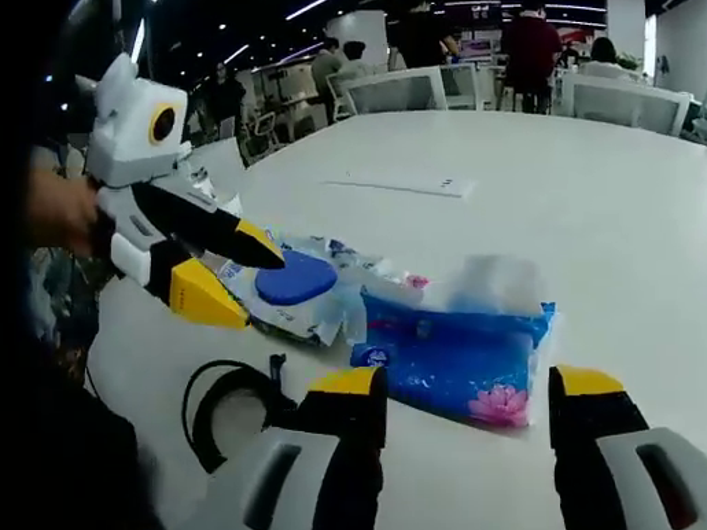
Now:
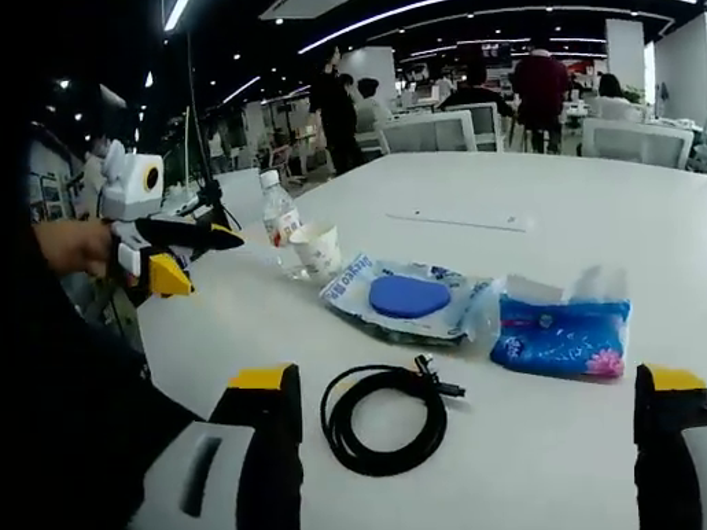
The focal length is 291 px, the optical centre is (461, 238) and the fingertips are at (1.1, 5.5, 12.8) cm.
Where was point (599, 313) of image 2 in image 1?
[495, 330]
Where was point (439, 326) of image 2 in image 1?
[304, 319]
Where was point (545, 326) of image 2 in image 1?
[423, 335]
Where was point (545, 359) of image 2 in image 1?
[416, 384]
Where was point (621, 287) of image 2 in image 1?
[528, 294]
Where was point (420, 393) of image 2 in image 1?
[267, 402]
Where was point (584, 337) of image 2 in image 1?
[472, 361]
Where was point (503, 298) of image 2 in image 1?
[363, 292]
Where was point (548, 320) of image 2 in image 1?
[426, 328]
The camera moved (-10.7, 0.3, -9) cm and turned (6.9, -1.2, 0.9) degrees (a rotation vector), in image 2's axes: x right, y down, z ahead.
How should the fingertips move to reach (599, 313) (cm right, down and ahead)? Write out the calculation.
In image 1: (495, 330)
Lens distortion: too large to triangulate
Depth by eye ≈ 25.2 cm
Right of the camera ≈ 13.3 cm
Down from the camera ≈ 7.3 cm
From the fingertips = (right, down, depth) - fingertips = (13.3, 7.3, 25.2) - (1.1, 5.5, 12.8) = (12.2, 1.8, 12.4) cm
Between the fingers? no
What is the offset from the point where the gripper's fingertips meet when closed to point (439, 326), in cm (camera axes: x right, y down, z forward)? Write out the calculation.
In image 1: (304, 319)
Lens distortion: too large to triangulate
Depth by eye ≈ 30.8 cm
Right of the camera ≈ -2.4 cm
Down from the camera ≈ 9.6 cm
From the fingertips = (right, down, depth) - fingertips = (-2.4, 9.6, 30.8) - (1.1, 5.5, 12.8) = (-3.5, 4.1, 18.0) cm
Between the fingers? no
